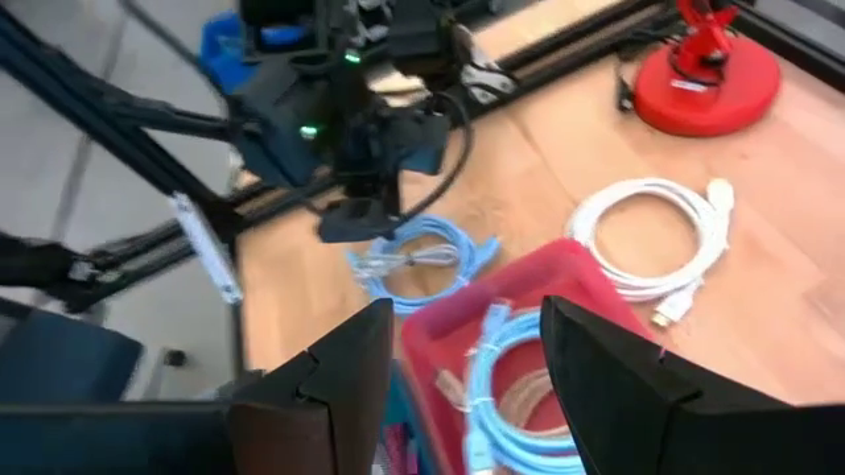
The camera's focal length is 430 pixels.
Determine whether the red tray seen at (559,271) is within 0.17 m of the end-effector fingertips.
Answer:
No
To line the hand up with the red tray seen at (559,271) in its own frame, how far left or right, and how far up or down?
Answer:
0.123 m right, 0.123 m down
